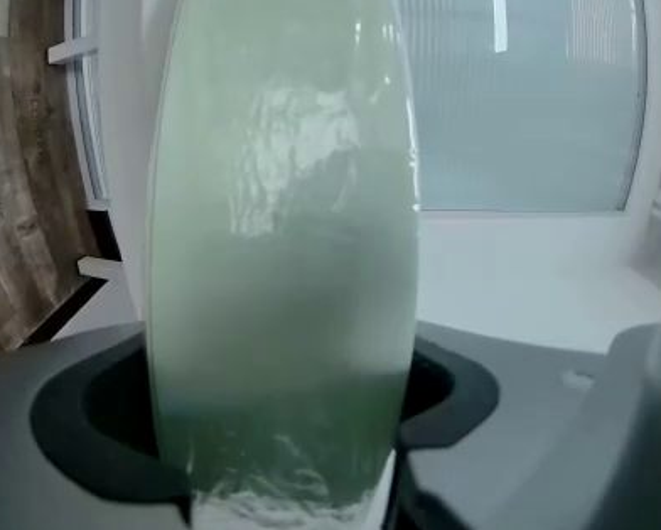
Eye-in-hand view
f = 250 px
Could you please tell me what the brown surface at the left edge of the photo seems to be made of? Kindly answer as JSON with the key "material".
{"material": "wood"}
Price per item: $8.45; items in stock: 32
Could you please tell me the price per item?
$8.45 per item
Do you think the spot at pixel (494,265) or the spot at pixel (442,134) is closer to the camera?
spot at pixel (442,134)
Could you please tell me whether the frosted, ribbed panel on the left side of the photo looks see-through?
The frosted, ribbed panel is actually on the right side of the photo, not the left.
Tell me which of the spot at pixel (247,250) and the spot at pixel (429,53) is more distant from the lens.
spot at pixel (429,53)
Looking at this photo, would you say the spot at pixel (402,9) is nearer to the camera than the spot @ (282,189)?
no
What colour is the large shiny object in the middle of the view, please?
The large shiny object is pale green.
